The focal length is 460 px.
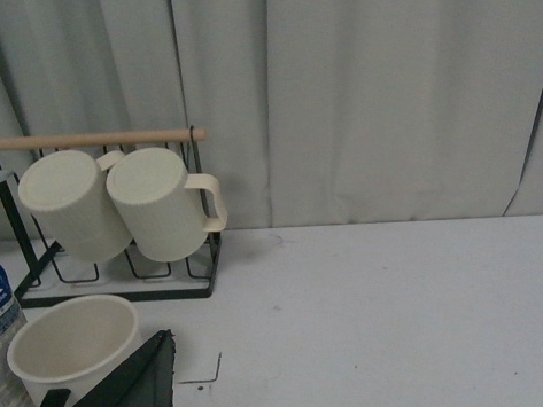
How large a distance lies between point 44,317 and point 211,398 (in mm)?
155

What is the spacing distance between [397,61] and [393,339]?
300mm

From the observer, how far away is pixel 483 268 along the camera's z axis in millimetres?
529

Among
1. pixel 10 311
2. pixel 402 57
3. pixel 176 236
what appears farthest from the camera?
pixel 402 57

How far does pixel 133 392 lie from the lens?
8.0cm

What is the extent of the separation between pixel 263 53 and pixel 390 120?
0.17 metres

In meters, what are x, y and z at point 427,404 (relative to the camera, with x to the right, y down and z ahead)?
(0.133, 0.171, 0.370)

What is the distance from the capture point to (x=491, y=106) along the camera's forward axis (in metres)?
0.53

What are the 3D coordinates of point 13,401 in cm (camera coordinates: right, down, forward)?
(-19.9, 15.3, 35.6)

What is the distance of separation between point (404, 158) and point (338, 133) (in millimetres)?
94

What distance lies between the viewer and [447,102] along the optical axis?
0.53 metres

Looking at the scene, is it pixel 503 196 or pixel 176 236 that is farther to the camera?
pixel 503 196

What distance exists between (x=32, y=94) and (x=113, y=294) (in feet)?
0.82

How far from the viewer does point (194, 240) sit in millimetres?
485

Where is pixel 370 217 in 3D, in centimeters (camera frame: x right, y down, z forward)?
(13.8, 1.9, 62.9)

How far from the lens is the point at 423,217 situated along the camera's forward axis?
2.062ft

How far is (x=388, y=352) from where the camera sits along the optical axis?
0.43 meters

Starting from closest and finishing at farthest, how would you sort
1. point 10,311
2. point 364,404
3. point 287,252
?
point 10,311, point 364,404, point 287,252

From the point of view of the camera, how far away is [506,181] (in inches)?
23.17

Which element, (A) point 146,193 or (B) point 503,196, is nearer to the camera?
(A) point 146,193

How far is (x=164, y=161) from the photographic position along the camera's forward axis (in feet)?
1.48

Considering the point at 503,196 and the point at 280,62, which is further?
the point at 503,196

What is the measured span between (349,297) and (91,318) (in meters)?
0.26
